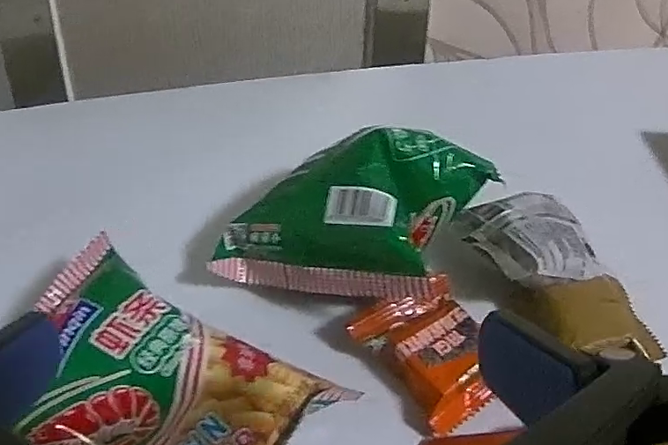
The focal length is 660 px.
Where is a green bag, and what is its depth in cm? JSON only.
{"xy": [349, 222], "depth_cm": 27.7}
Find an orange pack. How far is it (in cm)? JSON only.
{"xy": [427, 337], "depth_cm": 27.0}
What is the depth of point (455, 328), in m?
0.273
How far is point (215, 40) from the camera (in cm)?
56.7
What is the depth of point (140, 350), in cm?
22.7
